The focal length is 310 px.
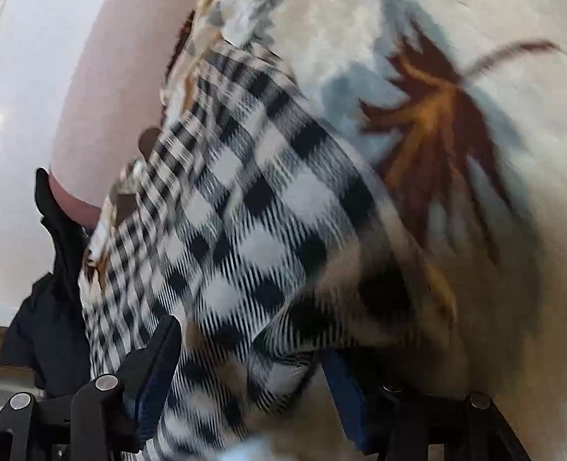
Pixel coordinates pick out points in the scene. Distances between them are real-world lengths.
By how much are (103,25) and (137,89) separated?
15.1 cm

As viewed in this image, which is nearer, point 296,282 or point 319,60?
point 296,282

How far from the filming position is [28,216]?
29.51 inches

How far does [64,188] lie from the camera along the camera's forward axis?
20.83 inches

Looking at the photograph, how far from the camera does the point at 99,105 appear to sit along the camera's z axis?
0.450 meters

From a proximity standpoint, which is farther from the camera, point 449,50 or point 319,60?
point 319,60

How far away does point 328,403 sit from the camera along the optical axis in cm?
10.5

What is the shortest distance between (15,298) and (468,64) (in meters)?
1.477

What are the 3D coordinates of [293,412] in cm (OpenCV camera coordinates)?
(0.6, 7.5, 11.3)

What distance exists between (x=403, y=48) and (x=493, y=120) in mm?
55

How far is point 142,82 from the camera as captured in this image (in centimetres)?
44.0

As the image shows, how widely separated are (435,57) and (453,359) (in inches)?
4.05

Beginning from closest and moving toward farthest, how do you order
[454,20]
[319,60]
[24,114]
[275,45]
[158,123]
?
[454,20], [319,60], [275,45], [158,123], [24,114]

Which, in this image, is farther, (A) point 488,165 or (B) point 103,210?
(B) point 103,210

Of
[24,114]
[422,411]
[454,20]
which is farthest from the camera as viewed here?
[24,114]

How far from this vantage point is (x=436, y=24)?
90 millimetres

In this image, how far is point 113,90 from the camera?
438mm

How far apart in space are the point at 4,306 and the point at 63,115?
41.99 inches

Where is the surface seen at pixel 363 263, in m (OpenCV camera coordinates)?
(0.022, 0.009, 0.081)

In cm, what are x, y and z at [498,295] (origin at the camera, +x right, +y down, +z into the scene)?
(5.9, 1.7, 6.8)

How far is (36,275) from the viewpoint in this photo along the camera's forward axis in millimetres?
892

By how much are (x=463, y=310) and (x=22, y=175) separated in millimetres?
1024

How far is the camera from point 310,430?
105 mm
